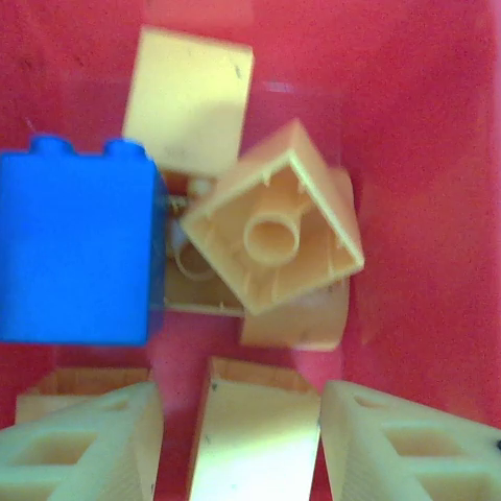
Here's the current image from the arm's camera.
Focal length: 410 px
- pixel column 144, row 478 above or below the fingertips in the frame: below
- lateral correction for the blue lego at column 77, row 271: left
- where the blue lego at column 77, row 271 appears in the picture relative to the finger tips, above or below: above
